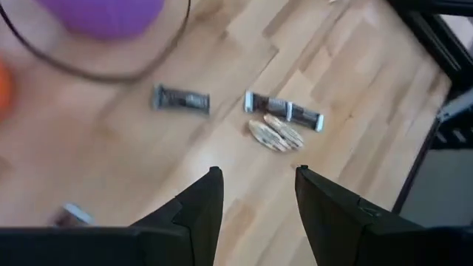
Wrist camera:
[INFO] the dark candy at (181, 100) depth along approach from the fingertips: 0.233 m
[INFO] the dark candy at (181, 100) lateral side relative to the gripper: left
